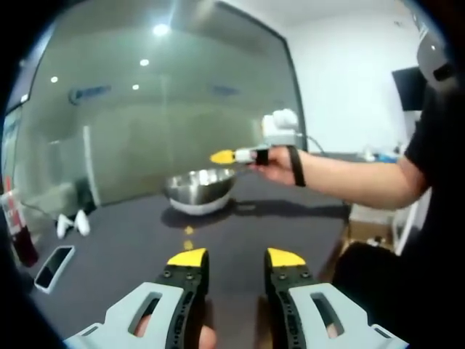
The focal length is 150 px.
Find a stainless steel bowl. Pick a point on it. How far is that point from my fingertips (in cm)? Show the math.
Where the fingertips would meet: pixel (234, 235), depth ≈ 12.4 cm
Stainless steel bowl: pixel (200, 187), depth ≈ 29.4 cm
Forward = object depth - fingertip depth = 29.4 - 12.4 = 17.0 cm
Right of the fingertips ≈ -6.8 cm
Down from the fingertips ≈ -2.9 cm
Distance = sqrt(forward^2 + right^2 + down^2) = sqrt(17.0^2 + (-6.8)^2 + (-2.9)^2) = 18.5 cm
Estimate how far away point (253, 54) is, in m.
0.973
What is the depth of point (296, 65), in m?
1.289
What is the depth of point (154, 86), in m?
0.585
